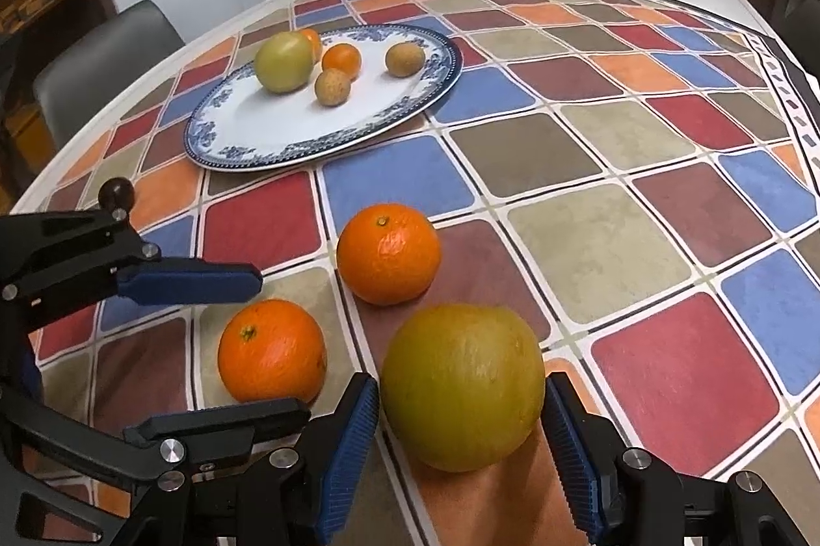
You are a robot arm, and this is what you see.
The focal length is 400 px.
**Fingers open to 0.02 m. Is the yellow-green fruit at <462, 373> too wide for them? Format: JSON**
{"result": true}

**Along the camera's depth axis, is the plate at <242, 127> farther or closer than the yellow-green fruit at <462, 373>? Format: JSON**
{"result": "farther"}

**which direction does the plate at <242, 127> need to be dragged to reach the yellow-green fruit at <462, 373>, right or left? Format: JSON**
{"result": "right"}

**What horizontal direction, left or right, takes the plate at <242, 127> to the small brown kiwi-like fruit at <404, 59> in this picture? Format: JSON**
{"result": "right"}

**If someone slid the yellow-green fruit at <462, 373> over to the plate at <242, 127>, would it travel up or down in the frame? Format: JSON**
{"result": "up"}

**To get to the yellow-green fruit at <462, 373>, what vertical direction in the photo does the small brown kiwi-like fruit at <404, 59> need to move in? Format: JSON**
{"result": "down"}

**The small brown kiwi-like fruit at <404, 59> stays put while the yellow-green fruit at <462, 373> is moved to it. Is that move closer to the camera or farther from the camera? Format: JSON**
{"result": "farther"}

